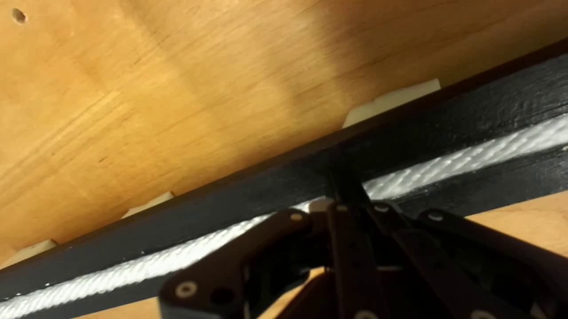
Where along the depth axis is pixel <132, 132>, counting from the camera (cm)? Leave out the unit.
24.9
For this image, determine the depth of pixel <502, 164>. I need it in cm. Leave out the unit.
15.4
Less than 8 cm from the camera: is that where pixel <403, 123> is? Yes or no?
No
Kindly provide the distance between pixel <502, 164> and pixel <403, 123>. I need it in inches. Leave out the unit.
2.0
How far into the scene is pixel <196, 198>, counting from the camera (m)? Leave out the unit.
0.196
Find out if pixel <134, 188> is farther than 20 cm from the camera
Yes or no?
Yes
